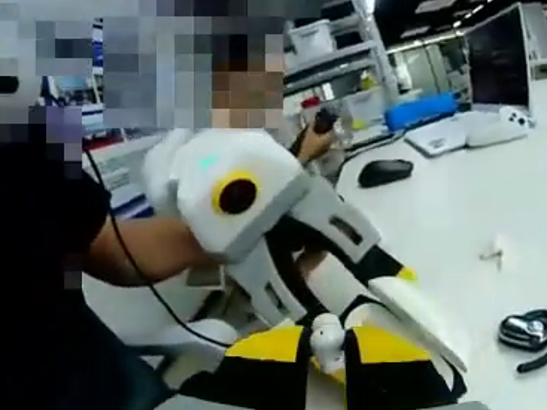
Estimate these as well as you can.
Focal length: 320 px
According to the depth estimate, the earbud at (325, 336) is 0.115 m from the camera.
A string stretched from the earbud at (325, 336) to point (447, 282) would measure 0.144 m.
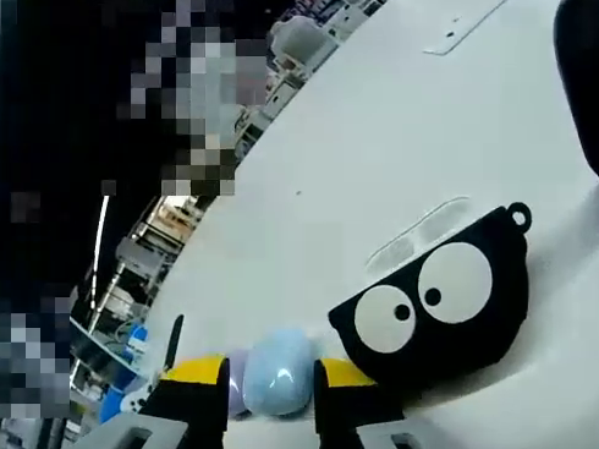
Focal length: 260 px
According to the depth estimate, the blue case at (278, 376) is 0.113 m from the camera.
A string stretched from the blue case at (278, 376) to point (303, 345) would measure 0.022 m.
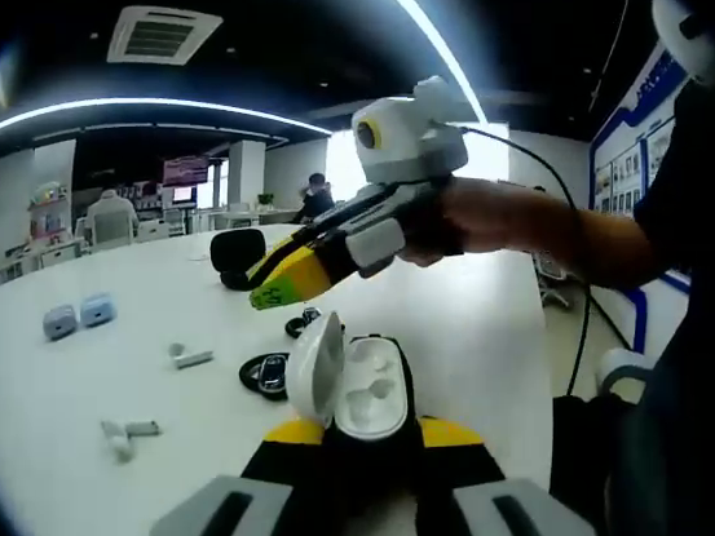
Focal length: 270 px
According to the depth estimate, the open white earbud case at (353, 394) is 0.089 m from the camera.
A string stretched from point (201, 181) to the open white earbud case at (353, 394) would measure 3.319 m.
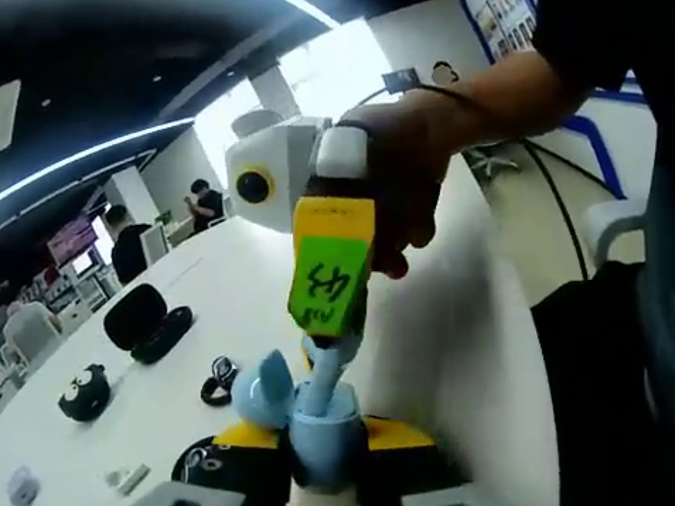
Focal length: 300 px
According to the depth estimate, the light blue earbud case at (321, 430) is 0.073 m from the camera.
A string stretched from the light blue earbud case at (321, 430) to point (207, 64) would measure 4.608 m.
